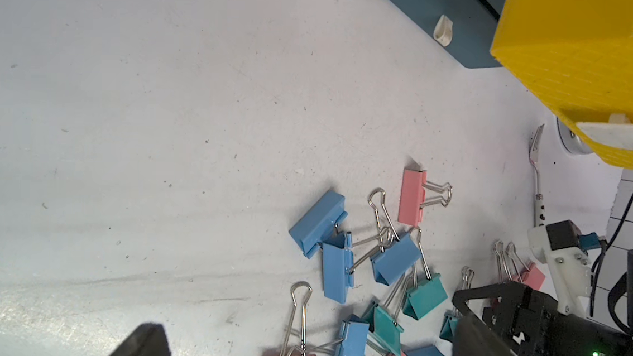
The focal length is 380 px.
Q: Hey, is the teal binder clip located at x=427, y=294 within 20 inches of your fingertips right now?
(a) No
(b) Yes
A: b
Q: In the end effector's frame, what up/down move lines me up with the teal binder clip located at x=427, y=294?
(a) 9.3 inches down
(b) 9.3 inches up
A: a
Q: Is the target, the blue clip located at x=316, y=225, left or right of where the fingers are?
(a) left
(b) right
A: b
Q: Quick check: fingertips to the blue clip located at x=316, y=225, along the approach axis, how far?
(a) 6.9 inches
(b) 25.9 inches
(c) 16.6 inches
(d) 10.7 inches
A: a
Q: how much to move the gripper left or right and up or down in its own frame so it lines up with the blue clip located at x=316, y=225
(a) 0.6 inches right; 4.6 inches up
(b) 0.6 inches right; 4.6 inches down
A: b
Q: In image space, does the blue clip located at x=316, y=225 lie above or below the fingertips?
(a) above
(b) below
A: a
